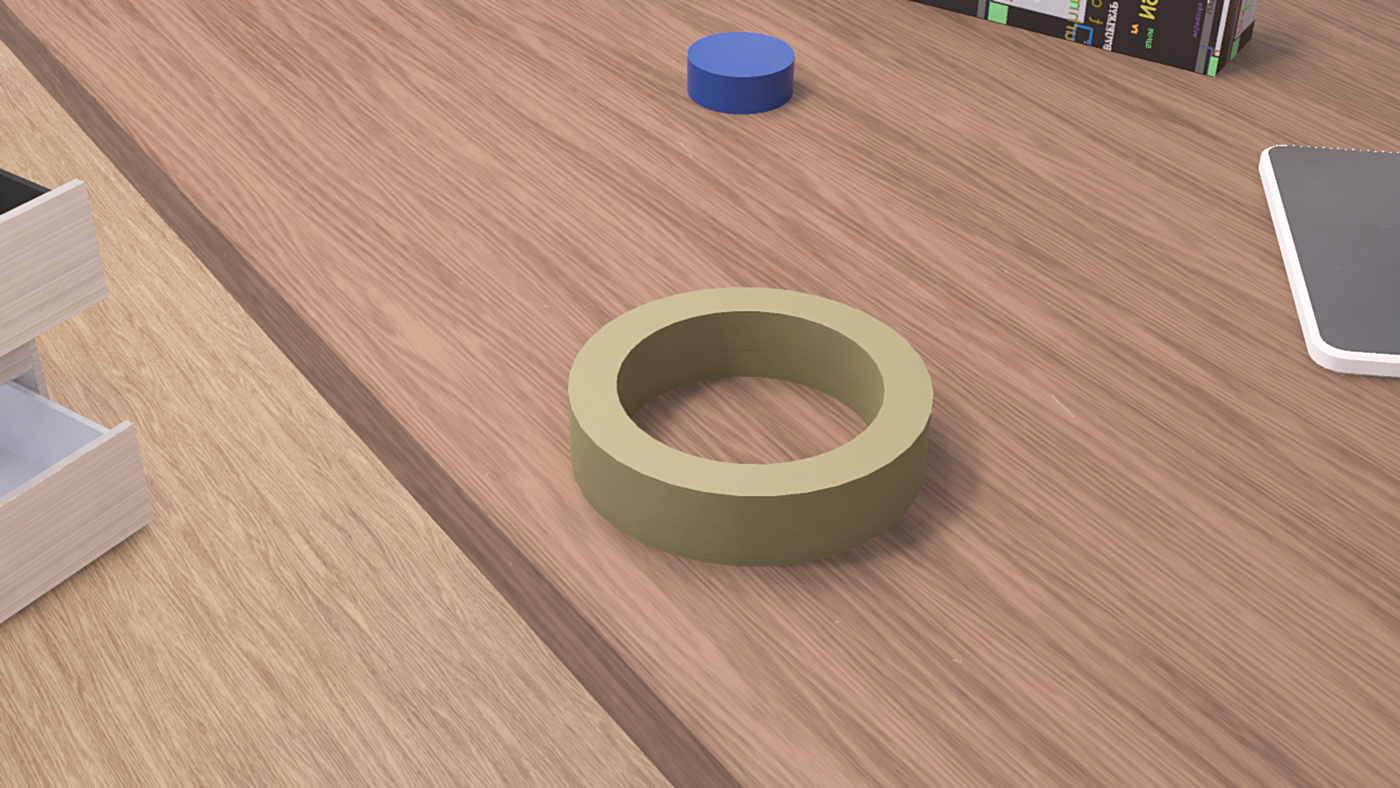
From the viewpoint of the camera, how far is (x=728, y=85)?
690 mm

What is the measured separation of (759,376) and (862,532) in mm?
84

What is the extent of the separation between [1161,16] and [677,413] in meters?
0.319

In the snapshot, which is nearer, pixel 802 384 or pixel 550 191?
pixel 802 384

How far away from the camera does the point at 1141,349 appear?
564 mm

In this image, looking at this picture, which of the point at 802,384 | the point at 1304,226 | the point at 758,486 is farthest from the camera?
the point at 1304,226

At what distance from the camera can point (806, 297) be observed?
21.34 inches

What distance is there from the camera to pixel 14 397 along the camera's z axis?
1.958 m

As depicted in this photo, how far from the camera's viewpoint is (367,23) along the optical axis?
765mm

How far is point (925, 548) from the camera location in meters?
0.483

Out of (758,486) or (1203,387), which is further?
(1203,387)

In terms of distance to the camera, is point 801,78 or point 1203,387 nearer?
point 1203,387

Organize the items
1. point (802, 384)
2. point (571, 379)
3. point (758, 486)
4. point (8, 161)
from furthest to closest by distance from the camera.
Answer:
1. point (8, 161)
2. point (802, 384)
3. point (571, 379)
4. point (758, 486)

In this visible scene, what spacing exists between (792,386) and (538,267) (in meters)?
0.108

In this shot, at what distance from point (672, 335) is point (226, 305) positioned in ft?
6.162

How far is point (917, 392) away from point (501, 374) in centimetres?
13.1

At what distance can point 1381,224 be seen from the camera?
2.017ft

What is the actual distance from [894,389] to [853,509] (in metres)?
0.045

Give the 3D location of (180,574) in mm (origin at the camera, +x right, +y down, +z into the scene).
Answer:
(-547, 190, 1876)

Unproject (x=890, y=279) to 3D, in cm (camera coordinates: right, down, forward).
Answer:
(6.4, -3.8, 59.7)

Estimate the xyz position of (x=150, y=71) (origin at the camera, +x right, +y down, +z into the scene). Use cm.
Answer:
(-22.3, -13.1, 72.3)

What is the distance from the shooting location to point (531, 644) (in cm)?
179.5

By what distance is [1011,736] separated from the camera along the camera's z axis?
1.400 feet
